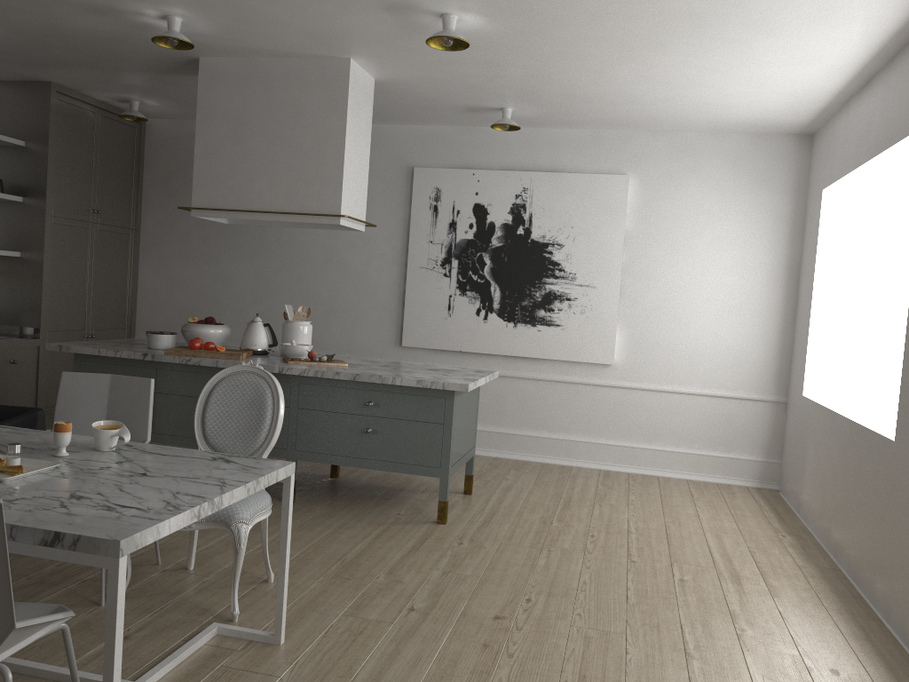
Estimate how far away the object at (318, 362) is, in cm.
430.0
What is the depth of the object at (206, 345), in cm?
425.9
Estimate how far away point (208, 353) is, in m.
4.26
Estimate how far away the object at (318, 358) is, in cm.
426.2
